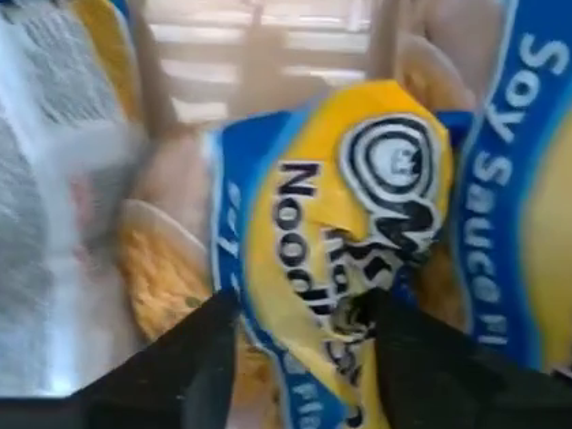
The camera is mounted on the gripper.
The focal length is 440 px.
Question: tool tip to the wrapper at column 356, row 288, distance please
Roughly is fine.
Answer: About 2 cm from the wrapper at column 356, row 288.

